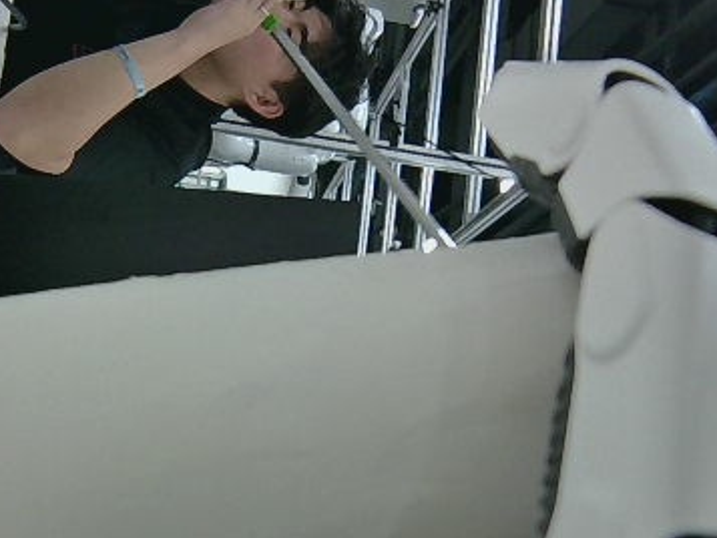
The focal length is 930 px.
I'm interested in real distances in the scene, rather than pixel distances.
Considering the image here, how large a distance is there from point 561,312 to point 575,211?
0.01 m

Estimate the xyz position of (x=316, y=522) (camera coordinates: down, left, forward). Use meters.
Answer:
(0.031, 0.005, 0.110)

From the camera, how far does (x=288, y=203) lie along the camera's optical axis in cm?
78.5

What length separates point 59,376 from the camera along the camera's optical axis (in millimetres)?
119

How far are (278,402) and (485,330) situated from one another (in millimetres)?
27

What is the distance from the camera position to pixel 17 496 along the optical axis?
0.12 meters

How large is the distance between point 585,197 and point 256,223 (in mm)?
673

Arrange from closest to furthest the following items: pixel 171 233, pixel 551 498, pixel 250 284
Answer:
1. pixel 551 498
2. pixel 250 284
3. pixel 171 233

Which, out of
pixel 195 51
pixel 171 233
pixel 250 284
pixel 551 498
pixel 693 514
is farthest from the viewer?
pixel 195 51

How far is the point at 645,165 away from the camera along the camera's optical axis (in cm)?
10.7

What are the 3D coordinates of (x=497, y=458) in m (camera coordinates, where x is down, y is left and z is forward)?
(0.022, -0.016, 0.111)

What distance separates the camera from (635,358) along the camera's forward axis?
0.309 ft

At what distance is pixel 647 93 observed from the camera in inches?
4.63

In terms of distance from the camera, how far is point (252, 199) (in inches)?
30.87

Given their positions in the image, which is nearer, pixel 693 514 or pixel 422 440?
pixel 693 514

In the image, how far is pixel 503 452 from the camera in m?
0.11

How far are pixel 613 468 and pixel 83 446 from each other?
64mm

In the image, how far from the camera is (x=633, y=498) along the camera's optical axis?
9.0cm

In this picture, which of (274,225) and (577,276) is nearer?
(577,276)

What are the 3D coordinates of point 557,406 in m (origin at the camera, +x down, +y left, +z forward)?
(0.016, -0.023, 0.111)

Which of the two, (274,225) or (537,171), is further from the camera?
(274,225)

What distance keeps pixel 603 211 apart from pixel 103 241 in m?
0.69

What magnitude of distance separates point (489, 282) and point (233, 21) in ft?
3.68
